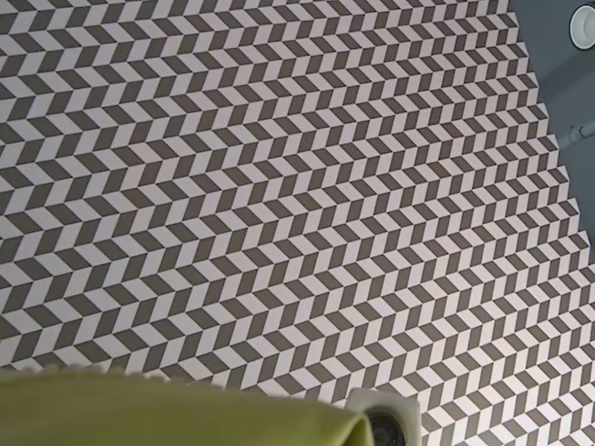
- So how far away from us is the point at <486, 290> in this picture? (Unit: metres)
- about 0.725 metres
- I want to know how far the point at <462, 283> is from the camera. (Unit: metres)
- about 0.718 metres
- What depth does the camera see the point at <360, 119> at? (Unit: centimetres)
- about 72.0 centimetres
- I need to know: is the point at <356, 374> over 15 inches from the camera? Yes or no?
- yes
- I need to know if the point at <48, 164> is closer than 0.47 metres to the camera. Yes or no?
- no
